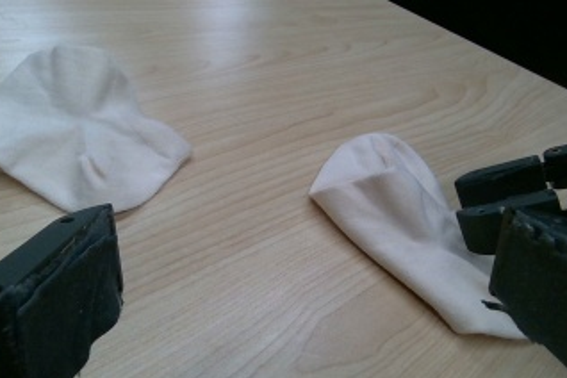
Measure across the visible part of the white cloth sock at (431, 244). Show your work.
Physical size ≈ 12.9 cm
Opposite edges: (338, 151), (523, 336)
Size in pixels = √((523 - 338)² + (336 - 151)²) = 262 px
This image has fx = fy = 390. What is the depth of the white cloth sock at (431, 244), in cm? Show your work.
Distance from the camera = focal length · physical size / size in pixels = 390 · 12.9 / 262 = 19.2 cm
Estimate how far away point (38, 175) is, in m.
0.17
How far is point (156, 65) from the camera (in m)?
0.28
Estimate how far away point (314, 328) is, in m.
0.15
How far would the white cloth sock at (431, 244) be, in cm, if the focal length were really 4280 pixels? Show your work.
Distance from the camera = focal length · physical size / size in pixels = 4280 · 12.9 / 262 = 210.7 cm
